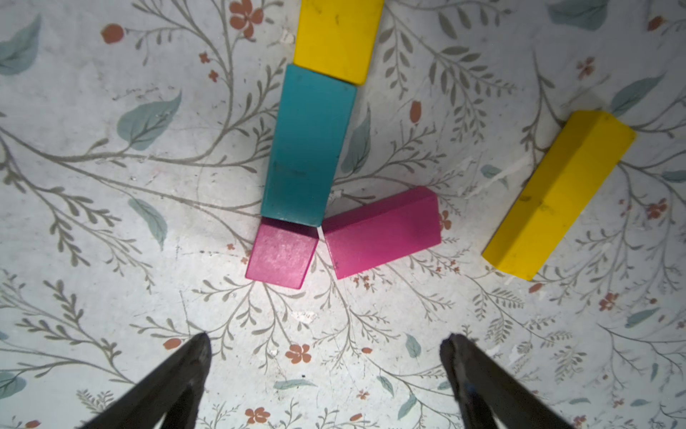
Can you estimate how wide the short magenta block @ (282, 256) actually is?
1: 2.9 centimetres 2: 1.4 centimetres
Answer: 1
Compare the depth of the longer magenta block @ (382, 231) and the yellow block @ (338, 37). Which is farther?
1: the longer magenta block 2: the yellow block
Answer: 1
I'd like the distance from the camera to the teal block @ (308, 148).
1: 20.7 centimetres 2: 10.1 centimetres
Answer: 2
